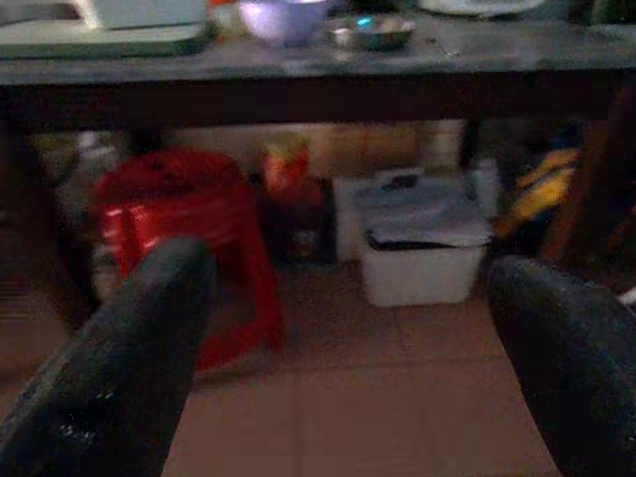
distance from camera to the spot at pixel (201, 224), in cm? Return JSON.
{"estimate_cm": 85.6}
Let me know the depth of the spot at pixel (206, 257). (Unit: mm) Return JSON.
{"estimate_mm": 97}
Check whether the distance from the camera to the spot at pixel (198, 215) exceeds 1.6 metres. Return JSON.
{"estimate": false}
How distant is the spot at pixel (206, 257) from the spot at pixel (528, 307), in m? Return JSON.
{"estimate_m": 0.070}
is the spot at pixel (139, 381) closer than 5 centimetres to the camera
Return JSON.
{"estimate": false}
